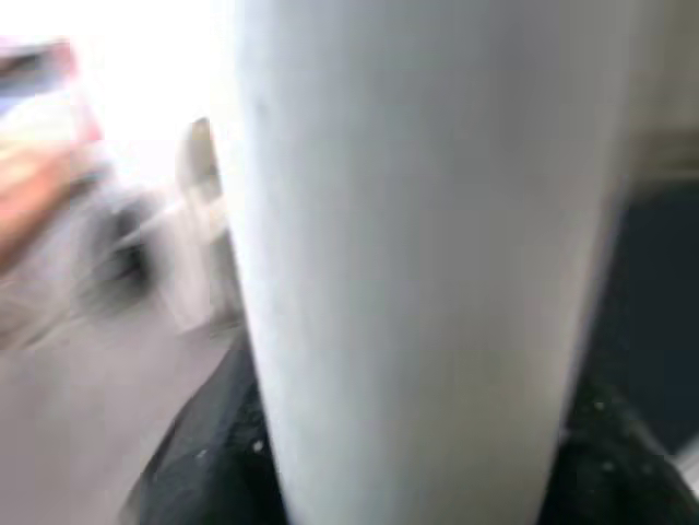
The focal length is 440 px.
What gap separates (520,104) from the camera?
4.8 cm

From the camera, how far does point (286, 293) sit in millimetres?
62

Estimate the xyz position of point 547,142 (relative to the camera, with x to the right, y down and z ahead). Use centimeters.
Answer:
(2.3, -1.3, 5.1)

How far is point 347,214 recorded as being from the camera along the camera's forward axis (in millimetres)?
54

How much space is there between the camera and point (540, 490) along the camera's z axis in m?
0.06

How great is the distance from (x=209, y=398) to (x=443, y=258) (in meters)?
0.04

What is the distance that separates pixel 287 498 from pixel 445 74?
57 millimetres

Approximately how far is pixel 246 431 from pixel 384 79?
0.05 metres

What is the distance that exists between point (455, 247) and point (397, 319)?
0.48 inches

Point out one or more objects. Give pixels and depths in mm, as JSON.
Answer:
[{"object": "leg", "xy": [426, 252], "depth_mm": 55}]

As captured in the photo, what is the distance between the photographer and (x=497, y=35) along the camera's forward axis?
0.04 m

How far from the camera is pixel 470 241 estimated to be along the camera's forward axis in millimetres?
54

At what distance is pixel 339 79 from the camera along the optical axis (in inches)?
1.89

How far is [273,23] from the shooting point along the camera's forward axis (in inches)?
1.90

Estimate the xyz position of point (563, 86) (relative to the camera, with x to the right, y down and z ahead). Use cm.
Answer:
(2.3, -1.9, 4.9)
